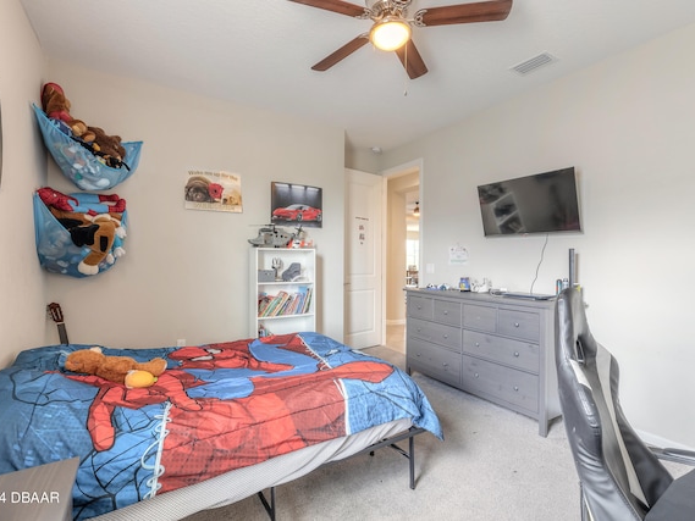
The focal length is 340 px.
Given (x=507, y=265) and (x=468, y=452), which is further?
(x=507, y=265)

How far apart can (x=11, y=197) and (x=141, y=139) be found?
4.46 ft

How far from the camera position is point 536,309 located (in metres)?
2.44

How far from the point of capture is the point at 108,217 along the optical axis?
2.63 m

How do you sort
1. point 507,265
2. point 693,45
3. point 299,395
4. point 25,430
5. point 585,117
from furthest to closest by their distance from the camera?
point 507,265
point 585,117
point 693,45
point 299,395
point 25,430

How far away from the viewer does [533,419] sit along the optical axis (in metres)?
2.60

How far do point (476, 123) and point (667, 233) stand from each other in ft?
6.39

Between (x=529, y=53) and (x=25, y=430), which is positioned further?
(x=529, y=53)

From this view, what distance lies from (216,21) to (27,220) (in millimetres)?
1704

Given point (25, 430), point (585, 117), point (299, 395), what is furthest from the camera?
point (585, 117)

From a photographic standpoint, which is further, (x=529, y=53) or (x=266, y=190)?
(x=266, y=190)

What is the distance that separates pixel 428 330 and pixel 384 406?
1.79m

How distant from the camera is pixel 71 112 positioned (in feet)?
9.02

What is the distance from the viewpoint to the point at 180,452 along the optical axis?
1253 millimetres

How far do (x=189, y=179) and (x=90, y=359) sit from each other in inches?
75.6

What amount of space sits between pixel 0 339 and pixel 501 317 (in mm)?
3058

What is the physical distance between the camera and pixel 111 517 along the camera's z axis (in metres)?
1.17

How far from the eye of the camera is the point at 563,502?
174 centimetres

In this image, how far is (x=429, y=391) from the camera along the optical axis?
321 cm

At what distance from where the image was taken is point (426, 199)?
4109mm

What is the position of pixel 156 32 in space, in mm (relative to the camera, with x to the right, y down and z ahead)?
(-1285, -1543, 2327)

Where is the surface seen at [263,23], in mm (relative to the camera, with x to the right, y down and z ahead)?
(-542, -1529, 2211)

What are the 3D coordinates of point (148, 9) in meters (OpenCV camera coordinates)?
(-1.21, -1.54, 2.11)
